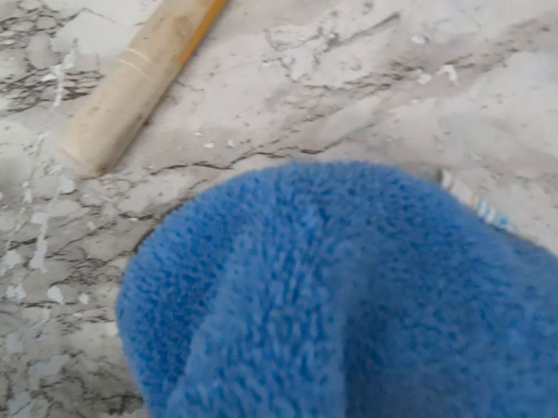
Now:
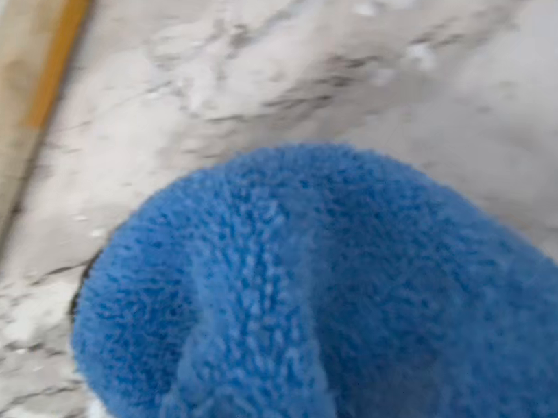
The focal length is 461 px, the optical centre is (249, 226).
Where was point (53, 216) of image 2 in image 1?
[175, 130]
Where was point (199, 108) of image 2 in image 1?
[299, 77]
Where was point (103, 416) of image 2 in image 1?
hidden
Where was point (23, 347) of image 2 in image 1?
[135, 216]
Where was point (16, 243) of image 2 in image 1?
[140, 144]
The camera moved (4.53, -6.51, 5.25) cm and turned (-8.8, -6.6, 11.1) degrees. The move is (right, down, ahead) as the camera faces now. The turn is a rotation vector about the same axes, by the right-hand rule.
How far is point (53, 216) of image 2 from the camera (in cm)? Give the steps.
In image 1: (175, 130)
Lens distortion: small, but non-square pixels can throw off triangulation
Depth by eye ≈ 15.4 cm
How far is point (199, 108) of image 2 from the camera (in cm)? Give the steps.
In image 1: (299, 77)
Lens distortion: small, but non-square pixels can throw off triangulation
Depth by eye ≈ 14.0 cm
